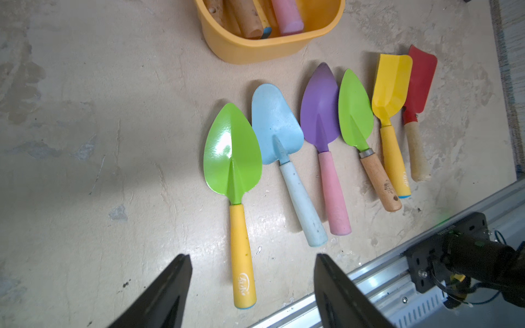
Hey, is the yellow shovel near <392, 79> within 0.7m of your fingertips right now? Yes.
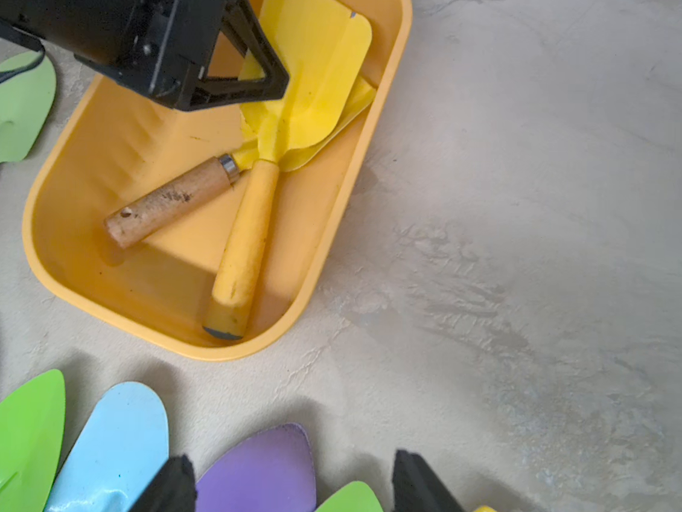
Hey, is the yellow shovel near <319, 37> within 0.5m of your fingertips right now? Yes.
